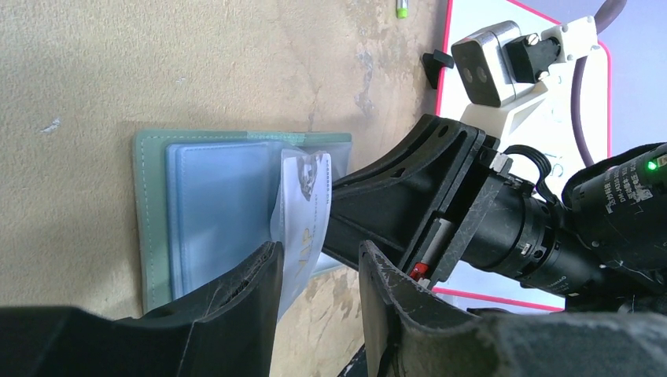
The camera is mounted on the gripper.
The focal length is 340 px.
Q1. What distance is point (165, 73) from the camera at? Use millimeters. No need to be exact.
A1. About 147 mm

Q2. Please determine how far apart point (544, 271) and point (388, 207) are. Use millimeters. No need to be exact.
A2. About 104 mm

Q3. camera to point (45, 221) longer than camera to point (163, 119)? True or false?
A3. False

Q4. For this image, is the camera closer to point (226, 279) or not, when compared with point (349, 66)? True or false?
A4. True

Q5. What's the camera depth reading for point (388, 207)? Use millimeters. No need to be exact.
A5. About 193 mm

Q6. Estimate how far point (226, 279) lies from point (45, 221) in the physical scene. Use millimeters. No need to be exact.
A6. About 74 mm

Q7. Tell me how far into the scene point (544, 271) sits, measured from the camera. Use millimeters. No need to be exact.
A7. About 203 mm

